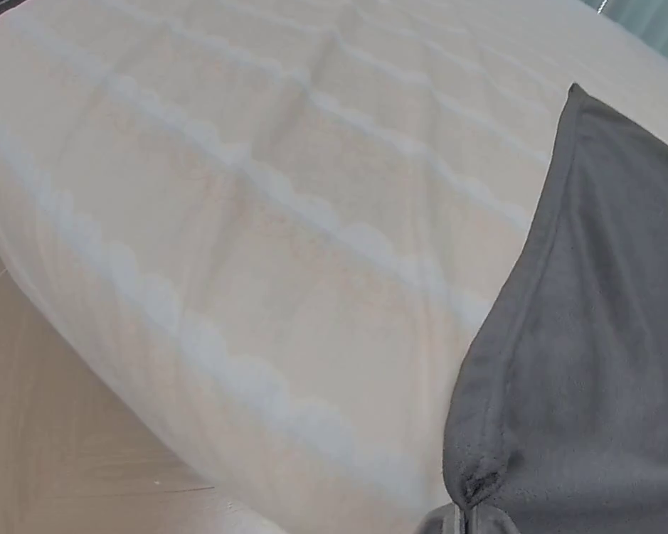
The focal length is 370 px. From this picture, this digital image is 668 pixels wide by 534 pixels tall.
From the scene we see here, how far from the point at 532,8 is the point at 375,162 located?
0.633 metres

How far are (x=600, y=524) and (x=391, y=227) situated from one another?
0.159 metres

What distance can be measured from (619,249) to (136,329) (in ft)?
0.826

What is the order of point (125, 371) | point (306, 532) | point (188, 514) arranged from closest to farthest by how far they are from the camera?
point (306, 532), point (125, 371), point (188, 514)

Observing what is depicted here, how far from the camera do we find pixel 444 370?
13.2 cm

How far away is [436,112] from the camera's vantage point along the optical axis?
9.53 inches

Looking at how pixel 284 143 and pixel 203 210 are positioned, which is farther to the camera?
pixel 284 143

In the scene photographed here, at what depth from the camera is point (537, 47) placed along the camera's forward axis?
0.394 metres

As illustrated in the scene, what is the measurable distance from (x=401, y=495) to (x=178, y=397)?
9.2 cm

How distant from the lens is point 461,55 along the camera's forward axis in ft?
1.036

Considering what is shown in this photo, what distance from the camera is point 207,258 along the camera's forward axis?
0.158 m

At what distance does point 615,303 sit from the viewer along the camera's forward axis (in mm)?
152

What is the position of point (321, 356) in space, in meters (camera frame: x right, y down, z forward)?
(-0.005, 0.032, 0.136)

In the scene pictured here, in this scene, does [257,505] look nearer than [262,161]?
Yes

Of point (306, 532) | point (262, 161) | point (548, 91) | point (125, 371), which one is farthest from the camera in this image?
point (548, 91)

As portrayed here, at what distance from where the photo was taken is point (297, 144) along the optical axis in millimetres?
204

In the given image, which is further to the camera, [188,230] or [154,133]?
[154,133]

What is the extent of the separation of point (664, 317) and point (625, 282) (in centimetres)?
3.3

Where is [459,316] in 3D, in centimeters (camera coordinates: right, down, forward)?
(5.1, 2.0, 14.7)

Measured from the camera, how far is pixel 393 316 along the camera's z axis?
146mm

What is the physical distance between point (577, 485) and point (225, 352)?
14.2 centimetres

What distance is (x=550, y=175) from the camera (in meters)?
0.216

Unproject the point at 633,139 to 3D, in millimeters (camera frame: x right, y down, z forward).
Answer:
(265, -134, 264)
